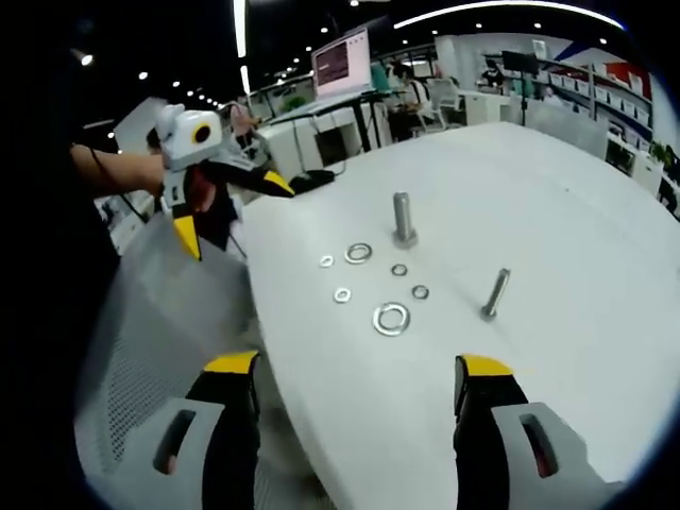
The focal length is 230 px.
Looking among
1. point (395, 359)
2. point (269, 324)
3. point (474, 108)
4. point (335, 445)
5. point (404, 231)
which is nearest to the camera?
point (335, 445)

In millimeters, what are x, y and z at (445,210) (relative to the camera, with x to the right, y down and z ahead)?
(147, -73, 311)

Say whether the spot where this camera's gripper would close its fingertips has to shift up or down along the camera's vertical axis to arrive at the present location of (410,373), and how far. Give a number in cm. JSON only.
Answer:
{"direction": "down", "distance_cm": 3.2}

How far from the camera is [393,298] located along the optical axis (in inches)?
8.87

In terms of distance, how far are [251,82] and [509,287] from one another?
18.312 ft

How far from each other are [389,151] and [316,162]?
1528 mm

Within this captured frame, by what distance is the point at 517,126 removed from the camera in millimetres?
657

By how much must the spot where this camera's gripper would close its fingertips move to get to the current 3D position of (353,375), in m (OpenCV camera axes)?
(0.001, 0.037, 0.050)

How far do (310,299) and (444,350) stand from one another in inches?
6.00

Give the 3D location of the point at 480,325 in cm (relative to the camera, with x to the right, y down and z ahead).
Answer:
(12.2, 6.1, 17.5)

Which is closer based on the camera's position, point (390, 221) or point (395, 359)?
point (395, 359)

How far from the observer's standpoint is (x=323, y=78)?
707mm

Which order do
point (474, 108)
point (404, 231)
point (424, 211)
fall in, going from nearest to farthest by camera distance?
point (404, 231) < point (424, 211) < point (474, 108)

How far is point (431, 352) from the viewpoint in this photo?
0.173 meters

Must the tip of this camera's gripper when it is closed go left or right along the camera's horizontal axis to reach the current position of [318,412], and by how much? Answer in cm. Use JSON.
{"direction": "left", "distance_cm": 2.9}

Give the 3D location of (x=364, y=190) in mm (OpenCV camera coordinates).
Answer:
(32, -131, 413)

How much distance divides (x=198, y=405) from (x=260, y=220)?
0.401 m

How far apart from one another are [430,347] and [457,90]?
140.18 inches

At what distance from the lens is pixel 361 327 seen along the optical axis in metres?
0.209

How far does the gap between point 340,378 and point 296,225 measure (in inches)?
10.64

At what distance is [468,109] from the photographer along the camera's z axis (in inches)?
91.02

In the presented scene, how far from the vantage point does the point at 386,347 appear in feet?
0.614

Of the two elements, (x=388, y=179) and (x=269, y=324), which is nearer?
(x=269, y=324)

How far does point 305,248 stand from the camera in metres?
0.323

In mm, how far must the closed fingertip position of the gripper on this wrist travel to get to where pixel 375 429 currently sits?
72

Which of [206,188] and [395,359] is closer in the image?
[395,359]

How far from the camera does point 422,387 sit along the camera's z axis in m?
0.153
